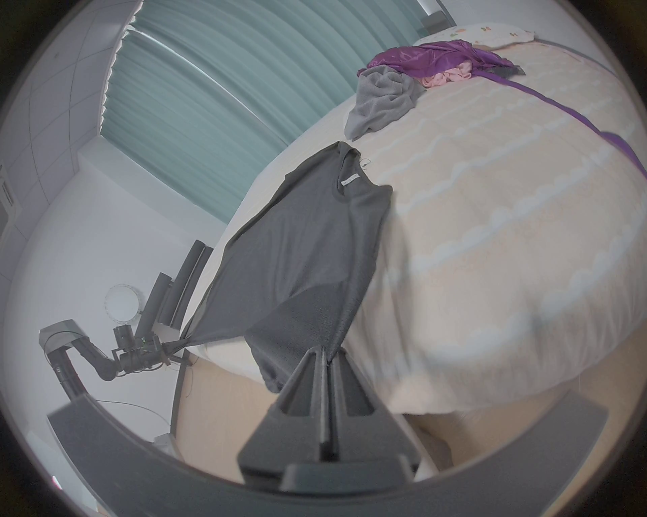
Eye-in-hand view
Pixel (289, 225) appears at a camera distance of 33.3 cm.
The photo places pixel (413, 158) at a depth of 21.0 cm.
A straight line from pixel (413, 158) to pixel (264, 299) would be 31.1 cm long.
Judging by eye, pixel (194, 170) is 175.1 cm from the camera.
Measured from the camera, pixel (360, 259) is 15.9 cm away.
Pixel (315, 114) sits 126.4 cm from the camera.
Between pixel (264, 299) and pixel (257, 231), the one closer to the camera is pixel (264, 299).
